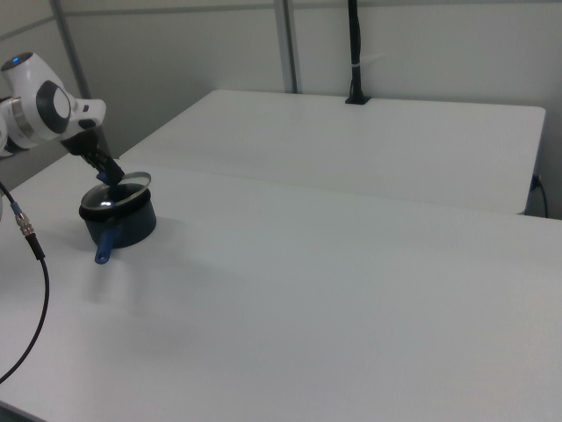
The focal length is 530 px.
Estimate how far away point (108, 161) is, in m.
1.176
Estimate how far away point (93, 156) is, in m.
1.178
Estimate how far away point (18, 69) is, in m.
0.995
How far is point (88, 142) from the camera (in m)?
1.156
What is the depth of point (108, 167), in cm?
118.4
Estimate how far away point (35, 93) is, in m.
0.982
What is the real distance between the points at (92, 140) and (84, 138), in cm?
2.0
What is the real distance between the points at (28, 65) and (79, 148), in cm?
20.8
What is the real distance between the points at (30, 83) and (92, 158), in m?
0.241
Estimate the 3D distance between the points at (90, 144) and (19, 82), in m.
0.206
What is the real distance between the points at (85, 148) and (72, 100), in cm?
10.7
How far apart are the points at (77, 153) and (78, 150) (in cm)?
0.9
